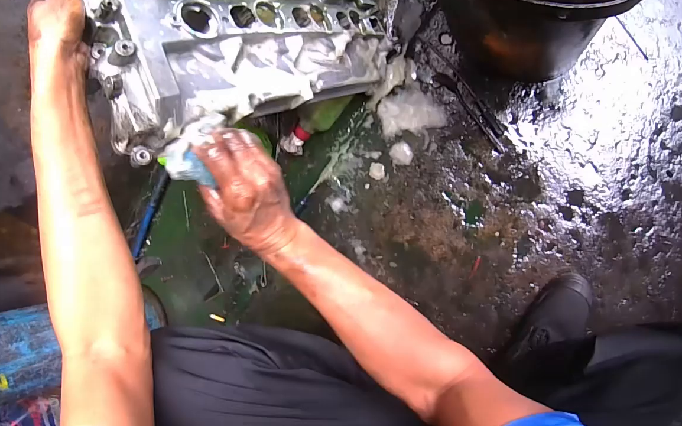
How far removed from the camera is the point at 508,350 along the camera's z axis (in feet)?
1.734

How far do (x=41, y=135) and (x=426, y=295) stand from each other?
0.604 metres

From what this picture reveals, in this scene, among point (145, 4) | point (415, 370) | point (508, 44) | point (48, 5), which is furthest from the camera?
point (508, 44)

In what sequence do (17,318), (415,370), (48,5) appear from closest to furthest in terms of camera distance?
(48,5) < (415,370) < (17,318)

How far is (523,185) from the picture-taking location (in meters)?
0.555

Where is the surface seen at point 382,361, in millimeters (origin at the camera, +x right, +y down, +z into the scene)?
(46, 147, 345)

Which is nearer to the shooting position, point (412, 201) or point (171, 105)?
point (171, 105)

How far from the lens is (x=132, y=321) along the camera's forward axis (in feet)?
0.879

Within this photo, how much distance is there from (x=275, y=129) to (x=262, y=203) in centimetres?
42.8

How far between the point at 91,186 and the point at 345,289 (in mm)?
256

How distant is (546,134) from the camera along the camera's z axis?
529mm

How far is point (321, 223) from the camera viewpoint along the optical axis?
2.331 ft

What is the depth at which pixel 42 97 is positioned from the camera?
0.209m

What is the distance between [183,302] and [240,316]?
7.36 inches

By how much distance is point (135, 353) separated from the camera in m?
0.265

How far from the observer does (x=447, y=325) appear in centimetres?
60.3

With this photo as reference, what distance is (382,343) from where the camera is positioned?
34.5 centimetres

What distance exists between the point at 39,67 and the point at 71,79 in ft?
0.104

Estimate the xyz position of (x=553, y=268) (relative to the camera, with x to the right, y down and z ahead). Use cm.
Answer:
(36.7, 8.7, 54.0)

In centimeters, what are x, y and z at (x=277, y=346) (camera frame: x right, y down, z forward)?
(-7.6, 16.7, 43.0)

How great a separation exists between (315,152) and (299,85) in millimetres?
275

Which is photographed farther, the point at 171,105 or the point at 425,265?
the point at 425,265

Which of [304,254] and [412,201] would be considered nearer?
[304,254]
